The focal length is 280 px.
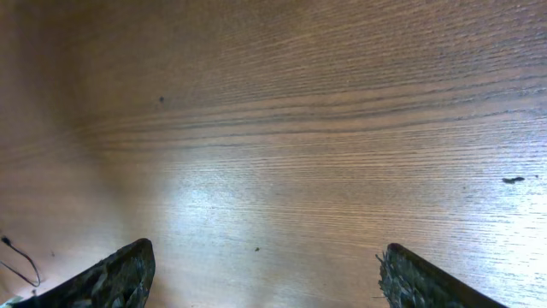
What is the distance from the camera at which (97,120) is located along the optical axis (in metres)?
0.304

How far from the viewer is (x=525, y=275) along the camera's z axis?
193mm

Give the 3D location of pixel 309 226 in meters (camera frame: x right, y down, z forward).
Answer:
(0.035, 0.066, 0.249)

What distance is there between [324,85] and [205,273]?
28.0 centimetres

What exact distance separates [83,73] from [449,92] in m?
0.324

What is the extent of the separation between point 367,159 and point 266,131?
8.1 centimetres

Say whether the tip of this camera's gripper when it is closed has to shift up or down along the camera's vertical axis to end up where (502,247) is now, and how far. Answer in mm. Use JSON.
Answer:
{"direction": "down", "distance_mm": 31}

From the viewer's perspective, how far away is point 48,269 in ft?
1.898

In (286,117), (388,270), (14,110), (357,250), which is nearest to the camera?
(388,270)

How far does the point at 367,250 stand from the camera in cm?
23.6

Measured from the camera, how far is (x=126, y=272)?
0.249ft

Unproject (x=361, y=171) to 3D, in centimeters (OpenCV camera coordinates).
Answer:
(6.7, 1.4, 20.8)

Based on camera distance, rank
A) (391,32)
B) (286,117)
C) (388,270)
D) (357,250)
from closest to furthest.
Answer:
(388,270) < (391,32) < (286,117) < (357,250)

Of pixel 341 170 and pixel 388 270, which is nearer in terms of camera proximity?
pixel 388 270

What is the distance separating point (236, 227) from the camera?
28.8 cm

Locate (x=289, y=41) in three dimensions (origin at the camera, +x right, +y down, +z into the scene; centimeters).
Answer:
(1.2, -7.6, 18.8)

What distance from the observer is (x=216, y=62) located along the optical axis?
0.217m

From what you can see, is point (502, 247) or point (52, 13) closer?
point (502, 247)

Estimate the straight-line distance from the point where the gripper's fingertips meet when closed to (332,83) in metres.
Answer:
0.132

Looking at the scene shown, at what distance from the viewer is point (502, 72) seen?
151 mm

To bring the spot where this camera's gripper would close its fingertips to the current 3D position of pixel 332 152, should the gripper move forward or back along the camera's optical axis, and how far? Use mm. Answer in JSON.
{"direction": "forward", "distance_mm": 115}

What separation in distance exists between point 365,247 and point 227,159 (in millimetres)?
142

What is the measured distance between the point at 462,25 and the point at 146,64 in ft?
0.772

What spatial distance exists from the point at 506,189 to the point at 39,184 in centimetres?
56.7

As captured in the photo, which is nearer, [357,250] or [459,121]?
[459,121]

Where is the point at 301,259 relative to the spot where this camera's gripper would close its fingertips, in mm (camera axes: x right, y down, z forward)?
(30, 70, 177)

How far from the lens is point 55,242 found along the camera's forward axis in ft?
1.645
